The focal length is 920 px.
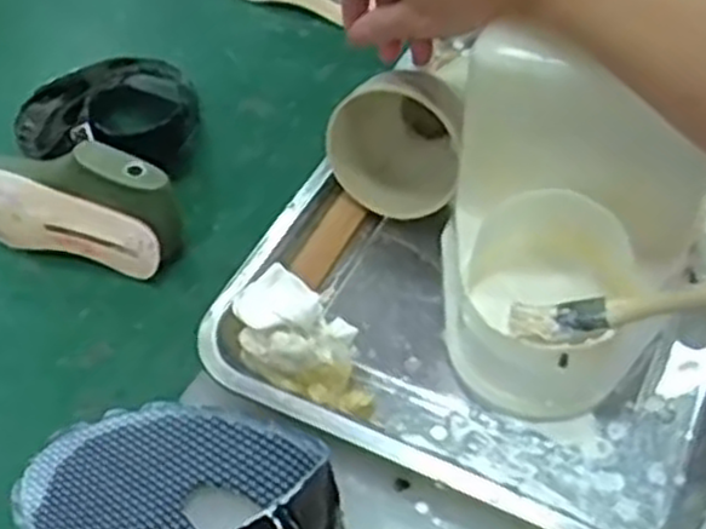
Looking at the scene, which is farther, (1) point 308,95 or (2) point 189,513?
(1) point 308,95

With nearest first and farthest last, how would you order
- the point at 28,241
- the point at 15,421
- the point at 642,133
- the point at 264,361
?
the point at 642,133, the point at 264,361, the point at 15,421, the point at 28,241

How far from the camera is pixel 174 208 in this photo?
631 millimetres

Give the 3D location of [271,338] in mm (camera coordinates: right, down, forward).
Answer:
(-45, 40, 504)

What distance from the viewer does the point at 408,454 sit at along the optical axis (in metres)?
0.49

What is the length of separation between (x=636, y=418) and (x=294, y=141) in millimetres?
351

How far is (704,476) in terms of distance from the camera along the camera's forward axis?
0.48m

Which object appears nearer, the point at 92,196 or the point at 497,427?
the point at 497,427

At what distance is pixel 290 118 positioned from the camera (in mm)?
759

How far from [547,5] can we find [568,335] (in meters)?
0.17

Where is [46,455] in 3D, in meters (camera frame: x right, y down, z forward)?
(-0.166, 0.104, 0.490)

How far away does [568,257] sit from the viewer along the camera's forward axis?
0.52 m

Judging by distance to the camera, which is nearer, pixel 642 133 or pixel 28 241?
pixel 642 133

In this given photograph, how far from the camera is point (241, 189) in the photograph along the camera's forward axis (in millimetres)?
709

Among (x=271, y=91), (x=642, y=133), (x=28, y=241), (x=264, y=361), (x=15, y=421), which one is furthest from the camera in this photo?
(x=271, y=91)

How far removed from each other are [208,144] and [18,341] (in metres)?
0.22

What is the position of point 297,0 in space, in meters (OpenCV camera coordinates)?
(-0.053, -0.249, 0.857)

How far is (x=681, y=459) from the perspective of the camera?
50.0 cm

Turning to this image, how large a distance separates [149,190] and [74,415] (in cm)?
15.9

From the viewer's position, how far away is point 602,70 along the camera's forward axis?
0.46 m

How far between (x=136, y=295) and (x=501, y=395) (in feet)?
0.88

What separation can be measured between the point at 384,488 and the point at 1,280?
1.099 feet

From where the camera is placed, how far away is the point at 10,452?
567mm
